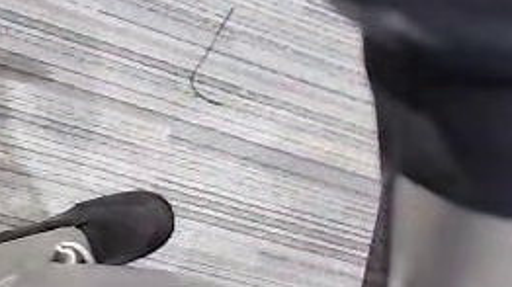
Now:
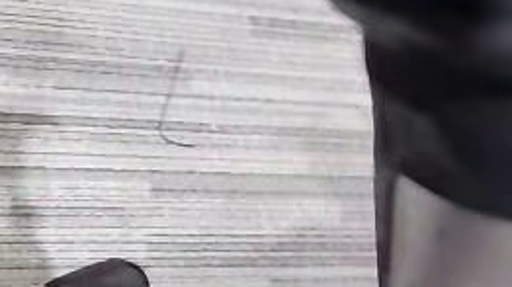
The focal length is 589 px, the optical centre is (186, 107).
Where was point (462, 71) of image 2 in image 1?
on the gripper
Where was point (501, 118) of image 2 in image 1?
on the gripper
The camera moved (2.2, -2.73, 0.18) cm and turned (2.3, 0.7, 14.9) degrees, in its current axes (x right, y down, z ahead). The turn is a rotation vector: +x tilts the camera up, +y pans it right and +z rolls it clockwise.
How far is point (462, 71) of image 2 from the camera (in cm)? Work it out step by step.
Same point in image 1: it moves with the camera, so can't triangulate
Estimated depth ≈ 6.9 cm
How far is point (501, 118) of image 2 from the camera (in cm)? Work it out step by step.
Same point in image 1: it moves with the camera, so can't triangulate
Estimated depth ≈ 7.1 cm
